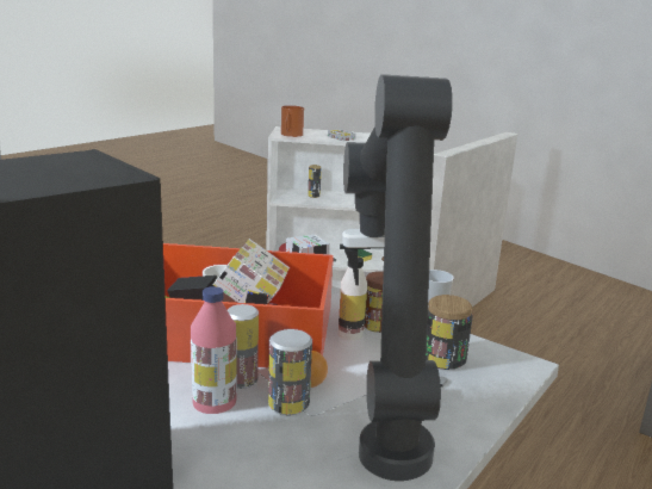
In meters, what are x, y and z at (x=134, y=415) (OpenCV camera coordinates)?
(-0.227, 0.203, 0.812)

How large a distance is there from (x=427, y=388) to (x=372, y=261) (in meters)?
2.031

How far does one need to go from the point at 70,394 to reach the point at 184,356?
17.63 inches

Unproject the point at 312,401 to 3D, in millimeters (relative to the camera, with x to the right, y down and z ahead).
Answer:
(-21, 257, 1096)

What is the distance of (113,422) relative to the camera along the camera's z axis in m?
0.796

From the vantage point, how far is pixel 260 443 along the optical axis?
3.261 feet

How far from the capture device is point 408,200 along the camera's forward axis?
87.7 cm

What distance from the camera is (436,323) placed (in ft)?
3.852

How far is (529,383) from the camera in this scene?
3.838ft

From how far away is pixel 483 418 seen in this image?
106.7 cm

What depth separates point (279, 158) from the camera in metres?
2.929

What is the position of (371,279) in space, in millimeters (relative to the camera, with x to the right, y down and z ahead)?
(90, 69, 1301)

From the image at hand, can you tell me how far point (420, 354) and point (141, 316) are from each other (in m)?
0.366

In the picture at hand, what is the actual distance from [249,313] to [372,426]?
0.894 feet

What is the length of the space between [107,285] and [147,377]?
0.444 feet

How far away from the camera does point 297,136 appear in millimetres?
2709

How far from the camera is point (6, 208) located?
2.115 ft

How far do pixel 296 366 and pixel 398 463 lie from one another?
8.57 inches
